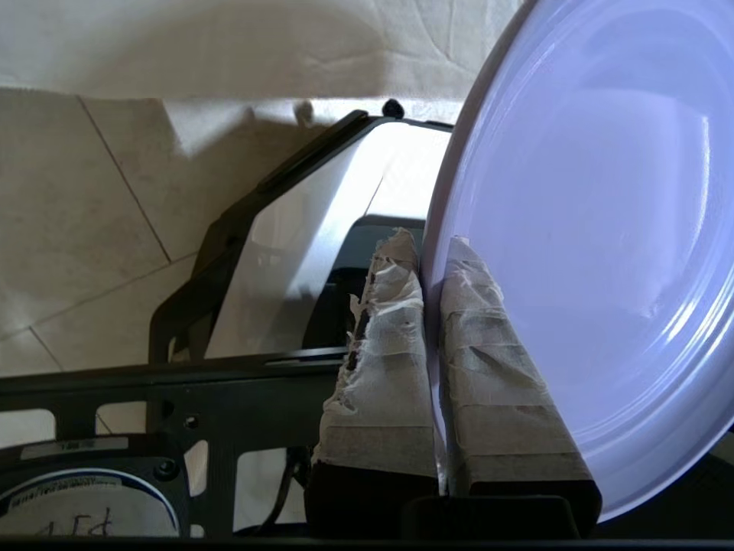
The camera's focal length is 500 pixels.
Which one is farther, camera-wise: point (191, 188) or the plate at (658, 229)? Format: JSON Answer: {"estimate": "point (191, 188)"}
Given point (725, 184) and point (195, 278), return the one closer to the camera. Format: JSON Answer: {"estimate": "point (725, 184)"}
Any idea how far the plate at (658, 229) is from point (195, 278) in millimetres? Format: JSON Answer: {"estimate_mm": 377}
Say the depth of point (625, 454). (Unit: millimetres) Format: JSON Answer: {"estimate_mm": 197}
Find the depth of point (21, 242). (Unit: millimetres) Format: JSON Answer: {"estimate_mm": 571}
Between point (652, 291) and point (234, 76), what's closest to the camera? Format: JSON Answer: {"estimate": "point (652, 291)"}
